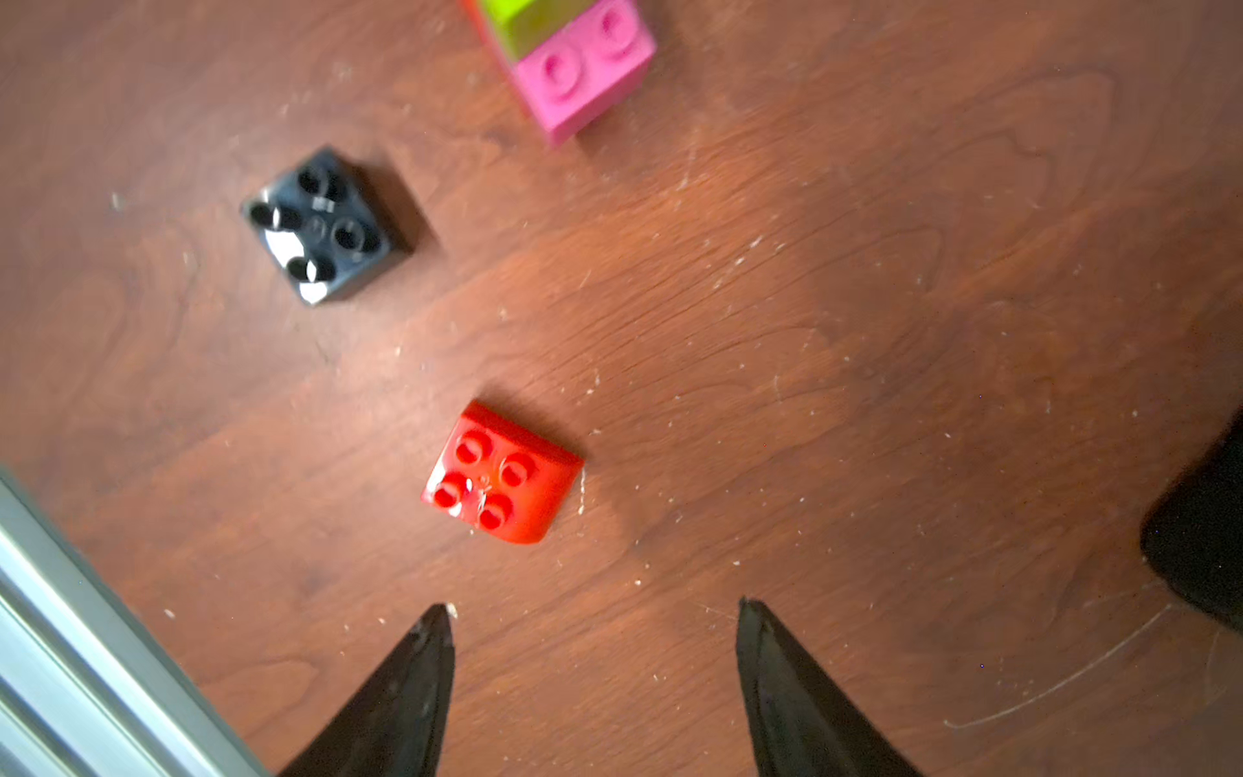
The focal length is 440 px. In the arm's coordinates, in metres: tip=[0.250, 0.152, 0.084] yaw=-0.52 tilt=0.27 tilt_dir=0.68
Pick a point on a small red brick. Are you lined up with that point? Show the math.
Small red brick: pixel (503, 474)
Spot straight below the gripper: (583, 475)
Offset right in the picture ~ -0.027 m
Offset up in the picture ~ 0.010 m
Picture right, in the arm's axes = (cos(yaw), sin(yaw)) = (cos(-0.52), sin(-0.52)) = (0.868, -0.497)
Picture up, in the arm's axes = (-sin(yaw), cos(yaw)) = (0.497, 0.868)
Move = offset right * picture right + offset up * picture up = -0.027 * (0.868, -0.497) + 0.010 * (0.497, 0.868) = (-0.018, 0.022) m
New position = tip + move = (0.250, 0.152) + (-0.018, 0.022) = (0.232, 0.174) m
Length of the move = sqrt((-0.018)**2 + 0.022**2) = 0.028 m
Lined up (within 0.02 m)? 0.028 >= 0.02, so no
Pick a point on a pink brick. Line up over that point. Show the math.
Pink brick: pixel (581, 69)
Spot straight below the gripper: (583, 475)
Offset right in the picture ~ -0.002 m
Offset up in the picture ~ 0.116 m
Picture right, in the arm's axes = (cos(yaw), sin(yaw)) = (cos(-0.52), sin(-0.52)) = (0.868, -0.497)
Picture up, in the arm's axes = (-sin(yaw), cos(yaw)) = (0.497, 0.868)
Move = offset right * picture right + offset up * picture up = -0.002 * (0.868, -0.497) + 0.116 * (0.497, 0.868) = (0.056, 0.102) m
New position = tip + move = (0.250, 0.152) + (0.056, 0.102) = (0.306, 0.254) m
Length of the move = sqrt(0.056**2 + 0.102**2) = 0.116 m
Lined up before moving (within 0.02 m)? 0.116 >= 0.02, so no
